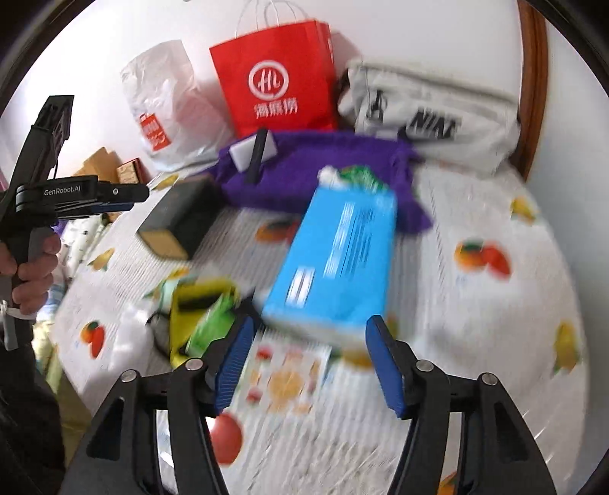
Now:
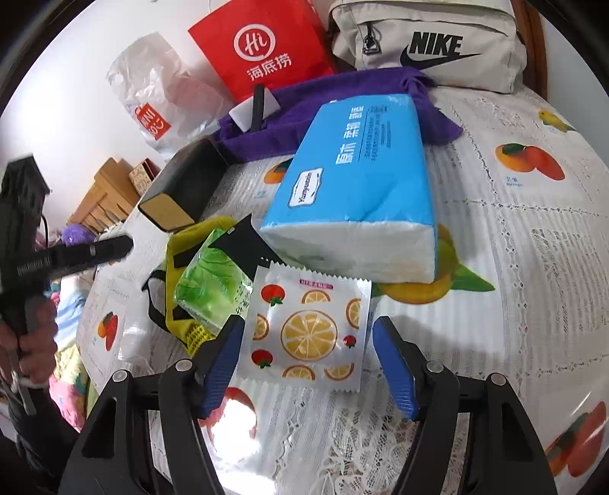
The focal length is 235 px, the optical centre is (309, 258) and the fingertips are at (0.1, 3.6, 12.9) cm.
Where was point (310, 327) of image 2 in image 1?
[289, 380]
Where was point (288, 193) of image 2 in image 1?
[287, 285]
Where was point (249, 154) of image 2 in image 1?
[244, 203]
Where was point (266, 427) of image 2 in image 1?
[249, 443]
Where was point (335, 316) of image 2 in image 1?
[306, 375]
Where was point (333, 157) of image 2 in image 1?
[323, 262]
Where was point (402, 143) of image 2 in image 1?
[375, 260]
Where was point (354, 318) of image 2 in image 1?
[314, 376]
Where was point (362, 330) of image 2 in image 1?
[318, 384]
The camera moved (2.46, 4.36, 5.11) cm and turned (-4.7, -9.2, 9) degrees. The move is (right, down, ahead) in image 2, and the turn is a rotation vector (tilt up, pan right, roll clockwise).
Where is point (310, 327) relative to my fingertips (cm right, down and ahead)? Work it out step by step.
Match in image 1: (289, 380)
Lens distortion: significant, but it mostly cancels in the depth
Corrected for the turn = (289, 380) rotated by (4.7, 9.2, -9) degrees = (344, 356)
Disparity in x = 344 - 310 = 34 px
Pixels from centre = 344 - 309 = 35 px
Depth = (focal length * move right - pixels from centre * move ahead) / disparity = (235 * 2.46 - 35 * 5.11) / 34 = (578.1 - 178.85) / 34 = 399.25 / 34 = 11.7 cm
Right of the camera = (x - centre x) * depth / focal length = (310 - 309) * 11.7 / 235 = 0.0 cm
Down from the camera = (y - centre y) * depth / focal length = (327 - 258) * 11.7 / 235 = 3.4 cm
Offset = (right, down, depth) - fingertips = (0.0, 3.4, 11.7) - (0.1, 3.6, 12.9) = (-0.1, -0.2, -1.2) cm
Between the fingers? yes
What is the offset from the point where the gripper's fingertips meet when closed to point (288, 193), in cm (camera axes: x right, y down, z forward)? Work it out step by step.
Match in image 1: (287, 285)
Lens distortion: small
Corrected for the turn = (287, 285) rotated by (4.7, 9.2, -9) degrees = (328, 266)
Disparity in y = 266 - 193 = 73 px
Pixels from centre = 266 - 258 = 8 px
Depth = (focal length * move down - pixels from centre * move ahead) / disparity = (235 * 4.36 - 8 * 5.11) / 73 = (1024.6 - 40.88) / 73 = 983.72 / 73 = 13.5 cm
Right of the camera: about -1.2 cm
Down from the camera: about -3.9 cm
Offset = (right, down, depth) - fingertips = (-1.2, -3.9, 13.5) - (0.1, 3.6, 12.9) = (-1.3, -7.5, 0.6) cm
Between the fingers? no
